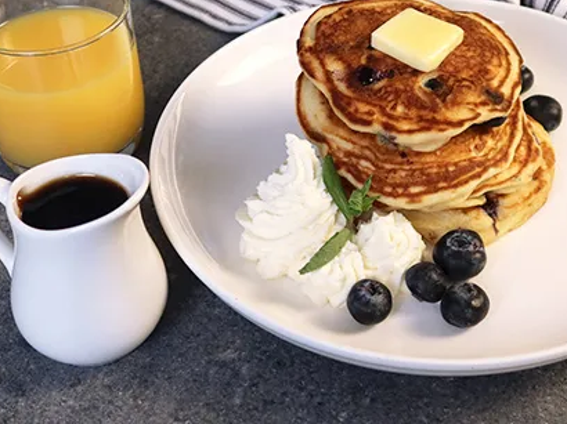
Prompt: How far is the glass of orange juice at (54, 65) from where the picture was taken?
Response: 657 millimetres, roughly.

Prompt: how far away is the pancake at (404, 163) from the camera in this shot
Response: Roughly 621 millimetres from the viewpoint.

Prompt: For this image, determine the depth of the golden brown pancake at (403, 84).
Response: Estimated at 625 millimetres.

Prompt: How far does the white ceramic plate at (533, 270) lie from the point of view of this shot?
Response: It's roughly 631 millimetres from the lens.

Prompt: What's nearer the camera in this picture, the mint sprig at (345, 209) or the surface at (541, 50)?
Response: That's the mint sprig at (345, 209).

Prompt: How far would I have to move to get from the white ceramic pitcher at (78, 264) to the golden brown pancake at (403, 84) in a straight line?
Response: Estimated: 152 millimetres.

